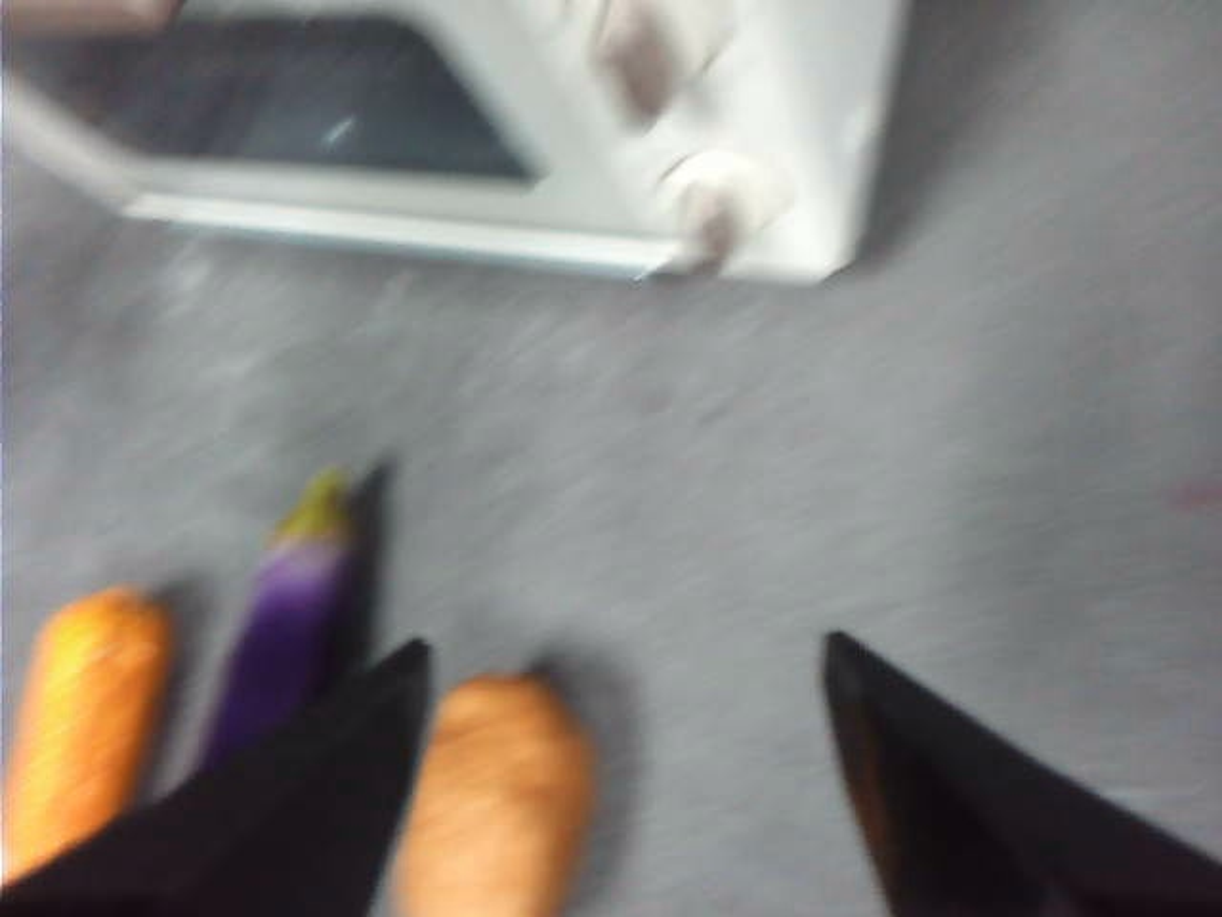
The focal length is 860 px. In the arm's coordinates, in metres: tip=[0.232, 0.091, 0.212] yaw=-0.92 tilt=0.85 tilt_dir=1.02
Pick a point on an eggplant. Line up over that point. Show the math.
Eggplant: at (289, 633)
Going straight down, the gripper lands at: (832, 757)
Offset right in the picture ≈ -0.200 m
Offset up in the picture ≈ 0.046 m
Picture right, in the arm's axes = (cos(yaw), sin(yaw)) = (cos(-0.92), sin(-0.92)) = (0.606, -0.796)
Picture up, in the arm's axes = (-sin(yaw), cos(yaw)) = (0.796, 0.606)
Move = offset right * picture right + offset up * picture up = -0.200 * (0.606, -0.796) + 0.046 * (0.796, 0.606) = (-0.085, 0.187) m
Target = tip + move = (0.232, 0.091) + (-0.085, 0.187) = (0.147, 0.278) m
Length of the move = sqrt((-0.085)^2 + 0.187^2) = 0.205 m
Lined up before the move (within 0.02 m)? 0.205 >= 0.02, so no
